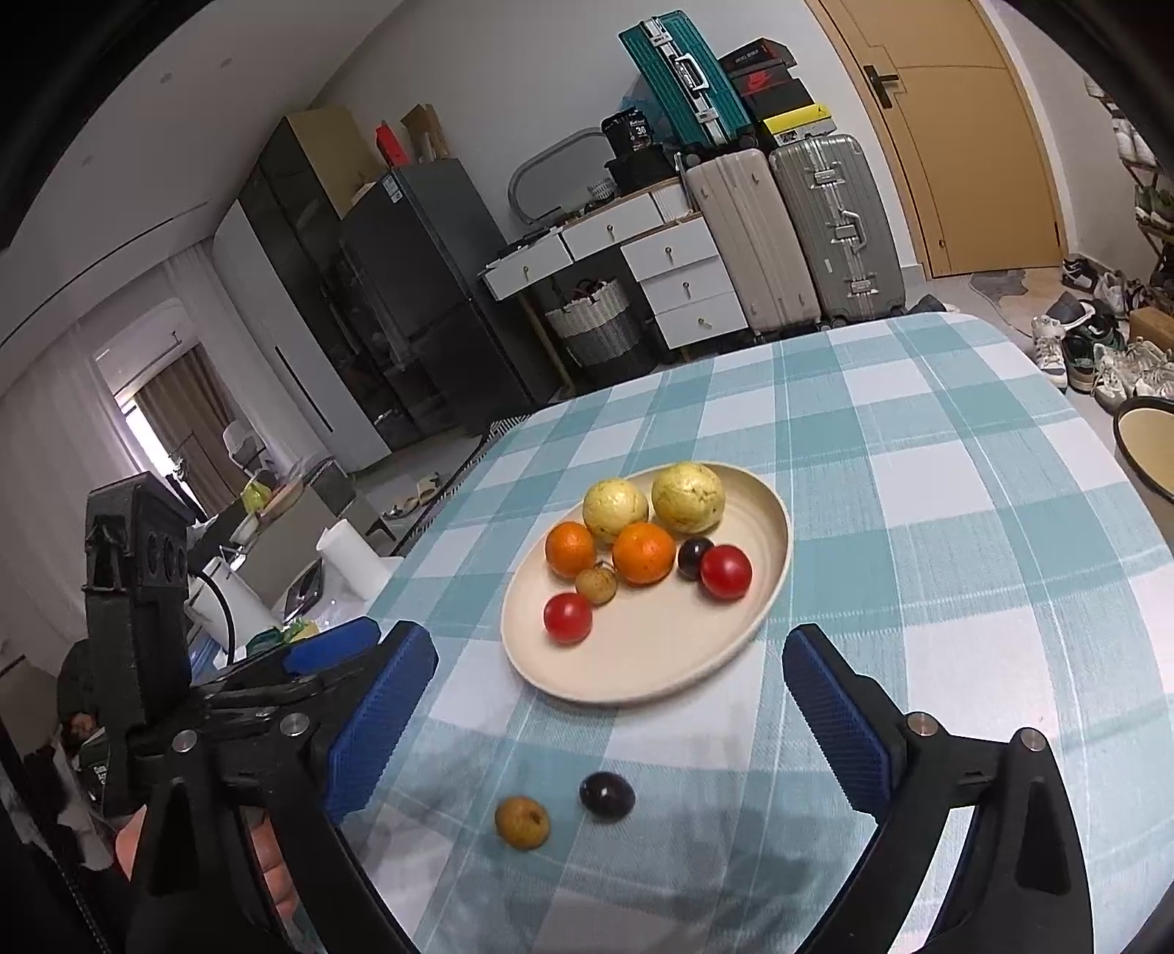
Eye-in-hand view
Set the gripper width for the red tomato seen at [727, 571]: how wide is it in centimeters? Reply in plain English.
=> 2.9 centimeters, roughly.
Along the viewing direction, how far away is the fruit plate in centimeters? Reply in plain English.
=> I'd estimate 25.5 centimeters.
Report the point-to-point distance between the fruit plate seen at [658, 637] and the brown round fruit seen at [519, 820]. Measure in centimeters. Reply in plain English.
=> Roughly 13.0 centimeters in a straight line.
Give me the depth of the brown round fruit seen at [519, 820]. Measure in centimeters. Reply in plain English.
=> Somewhere near 17.2 centimeters.
